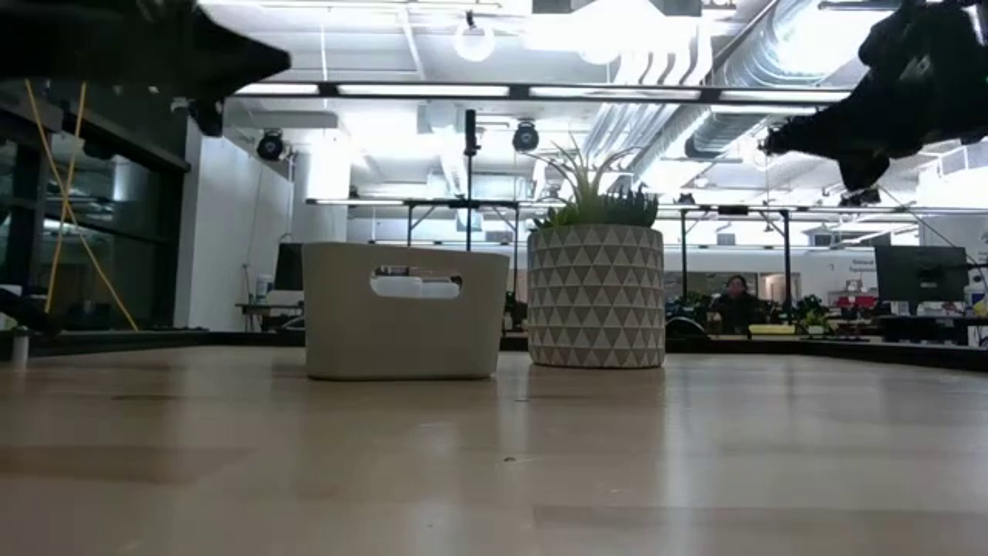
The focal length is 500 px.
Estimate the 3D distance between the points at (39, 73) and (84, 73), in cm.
3.2
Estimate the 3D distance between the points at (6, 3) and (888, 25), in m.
0.670
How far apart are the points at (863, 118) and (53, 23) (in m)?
0.622
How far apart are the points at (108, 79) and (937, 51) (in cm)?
59.5
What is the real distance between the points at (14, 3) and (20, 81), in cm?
5.8
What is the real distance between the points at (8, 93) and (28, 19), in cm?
6.0
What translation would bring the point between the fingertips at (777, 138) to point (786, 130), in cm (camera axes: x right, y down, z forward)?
0.4, -0.5, -0.7
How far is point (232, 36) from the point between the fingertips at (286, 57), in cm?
4.2
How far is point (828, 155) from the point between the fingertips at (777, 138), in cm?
4.4
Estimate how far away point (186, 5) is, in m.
0.380
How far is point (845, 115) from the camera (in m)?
0.406
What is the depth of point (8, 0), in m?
0.371
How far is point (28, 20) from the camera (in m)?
0.367
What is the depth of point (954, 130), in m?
0.384
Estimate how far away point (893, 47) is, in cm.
40.8
